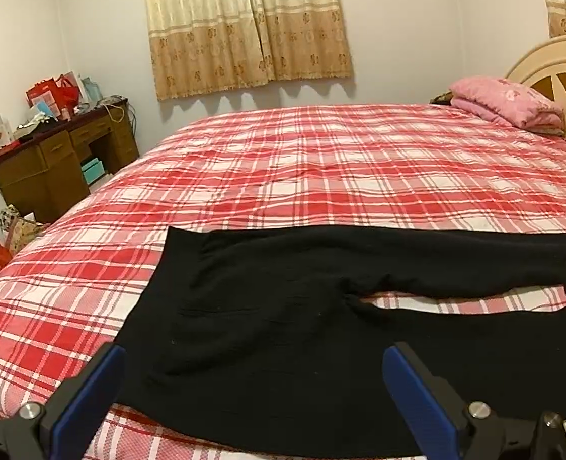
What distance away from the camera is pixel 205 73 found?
2.110 metres

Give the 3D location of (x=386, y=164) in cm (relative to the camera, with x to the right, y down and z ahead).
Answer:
(23.7, -15.1, 66.9)

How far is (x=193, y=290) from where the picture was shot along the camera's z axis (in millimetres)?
345

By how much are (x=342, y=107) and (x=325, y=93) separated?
934 millimetres

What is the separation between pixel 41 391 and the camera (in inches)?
8.40

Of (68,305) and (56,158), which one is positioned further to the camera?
(56,158)

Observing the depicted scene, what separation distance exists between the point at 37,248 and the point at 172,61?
214.2 centimetres

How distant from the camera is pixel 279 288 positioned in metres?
0.333

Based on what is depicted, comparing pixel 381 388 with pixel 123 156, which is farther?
pixel 123 156

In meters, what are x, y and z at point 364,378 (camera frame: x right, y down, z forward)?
(0.072, 0.125, 0.237)

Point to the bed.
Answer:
(312, 164)

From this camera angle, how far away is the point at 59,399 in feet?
0.197

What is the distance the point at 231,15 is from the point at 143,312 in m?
2.313

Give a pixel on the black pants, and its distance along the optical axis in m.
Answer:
(276,330), 0.284 m

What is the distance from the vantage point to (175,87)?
85.16 inches

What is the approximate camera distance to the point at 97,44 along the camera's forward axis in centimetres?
198.1

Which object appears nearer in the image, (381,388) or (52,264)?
(381,388)

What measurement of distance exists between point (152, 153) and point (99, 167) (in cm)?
137.3

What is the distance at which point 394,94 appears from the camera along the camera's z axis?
2159 mm
